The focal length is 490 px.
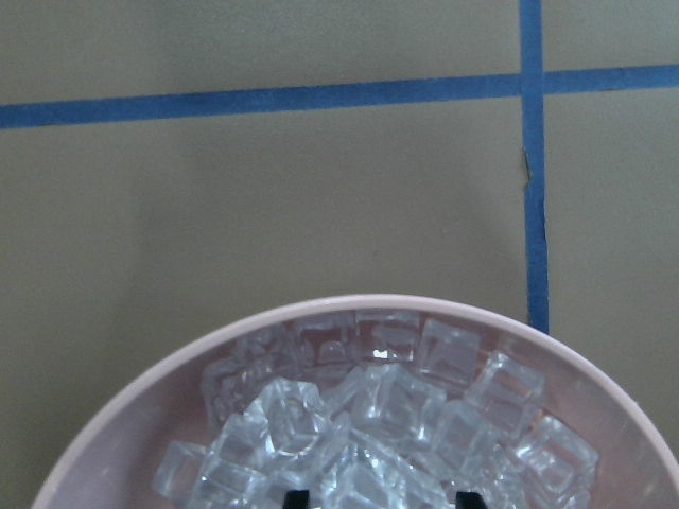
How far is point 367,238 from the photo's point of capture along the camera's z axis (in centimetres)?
22.4

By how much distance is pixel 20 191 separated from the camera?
0.697ft

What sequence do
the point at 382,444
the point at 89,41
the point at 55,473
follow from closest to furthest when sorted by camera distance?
the point at 55,473 → the point at 382,444 → the point at 89,41

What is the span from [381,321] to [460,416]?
0.138 feet

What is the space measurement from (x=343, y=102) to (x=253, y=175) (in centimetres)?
5.1

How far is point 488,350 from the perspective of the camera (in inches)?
6.89

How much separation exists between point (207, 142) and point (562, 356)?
6.44 inches

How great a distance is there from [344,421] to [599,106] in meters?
0.180

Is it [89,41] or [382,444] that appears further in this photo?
[89,41]

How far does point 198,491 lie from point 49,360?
0.328ft

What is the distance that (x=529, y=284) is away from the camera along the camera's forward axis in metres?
0.231

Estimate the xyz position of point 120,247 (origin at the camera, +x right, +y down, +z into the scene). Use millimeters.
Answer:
(-98, -2, 218)

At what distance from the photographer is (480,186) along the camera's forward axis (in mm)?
225

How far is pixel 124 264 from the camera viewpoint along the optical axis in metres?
0.219

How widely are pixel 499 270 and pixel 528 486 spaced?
0.092m

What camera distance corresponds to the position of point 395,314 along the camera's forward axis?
0.174 m

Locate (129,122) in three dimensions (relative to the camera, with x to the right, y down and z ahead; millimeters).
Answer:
(-91, -57, 212)

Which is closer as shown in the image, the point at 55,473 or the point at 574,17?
the point at 55,473

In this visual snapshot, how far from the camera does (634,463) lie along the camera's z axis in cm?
15.2

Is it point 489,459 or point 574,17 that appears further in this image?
point 574,17

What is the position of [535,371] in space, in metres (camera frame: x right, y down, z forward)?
(0.067, 0.041, 0.170)

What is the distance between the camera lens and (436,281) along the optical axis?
0.749ft

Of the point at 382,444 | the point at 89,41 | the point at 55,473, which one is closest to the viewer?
the point at 55,473
